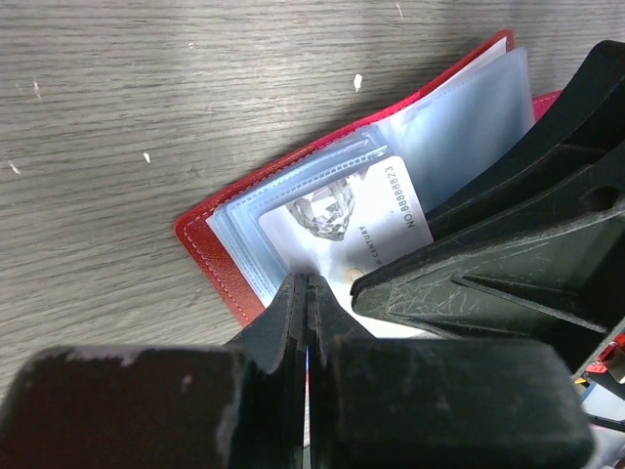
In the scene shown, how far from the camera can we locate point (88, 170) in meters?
0.11

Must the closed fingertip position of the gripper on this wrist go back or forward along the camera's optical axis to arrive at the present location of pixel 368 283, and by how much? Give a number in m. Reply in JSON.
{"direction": "back", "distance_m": 0.018}

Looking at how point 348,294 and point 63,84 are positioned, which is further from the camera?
point 348,294

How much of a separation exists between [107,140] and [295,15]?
72mm

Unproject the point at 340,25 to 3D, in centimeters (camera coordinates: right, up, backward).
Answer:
(0.9, 7.4, -13.3)

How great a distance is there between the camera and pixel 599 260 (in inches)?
4.71

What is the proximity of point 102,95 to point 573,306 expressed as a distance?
0.16m

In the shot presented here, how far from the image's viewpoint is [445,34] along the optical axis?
155 mm

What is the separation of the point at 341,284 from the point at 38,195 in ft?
0.34

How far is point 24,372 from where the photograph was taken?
3.3cm

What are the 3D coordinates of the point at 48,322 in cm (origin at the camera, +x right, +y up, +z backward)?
(-8.8, -2.9, -12.5)

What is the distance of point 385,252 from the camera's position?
0.471 ft

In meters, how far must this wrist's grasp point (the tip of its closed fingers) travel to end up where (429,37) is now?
0.11

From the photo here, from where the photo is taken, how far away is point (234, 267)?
5.75 inches

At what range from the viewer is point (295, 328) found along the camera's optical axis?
9.0 cm

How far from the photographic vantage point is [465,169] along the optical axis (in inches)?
6.05

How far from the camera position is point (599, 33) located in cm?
19.7

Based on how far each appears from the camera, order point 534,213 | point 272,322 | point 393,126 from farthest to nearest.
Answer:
1. point 393,126
2. point 534,213
3. point 272,322

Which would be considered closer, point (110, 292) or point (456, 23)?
point (110, 292)

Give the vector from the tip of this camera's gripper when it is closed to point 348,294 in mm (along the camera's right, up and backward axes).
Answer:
(17, -4, 0)

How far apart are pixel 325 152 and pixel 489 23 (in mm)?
97

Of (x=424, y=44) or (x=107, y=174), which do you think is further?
(x=424, y=44)

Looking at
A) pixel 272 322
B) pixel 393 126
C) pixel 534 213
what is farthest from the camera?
pixel 393 126

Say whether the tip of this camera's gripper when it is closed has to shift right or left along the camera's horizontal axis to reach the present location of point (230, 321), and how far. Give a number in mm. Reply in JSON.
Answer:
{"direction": "left", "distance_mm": 31}

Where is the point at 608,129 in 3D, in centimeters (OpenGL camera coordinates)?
(9.7, 3.5, -12.4)

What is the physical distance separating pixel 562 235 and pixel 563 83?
0.429ft

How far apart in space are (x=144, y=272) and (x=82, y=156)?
0.141 feet
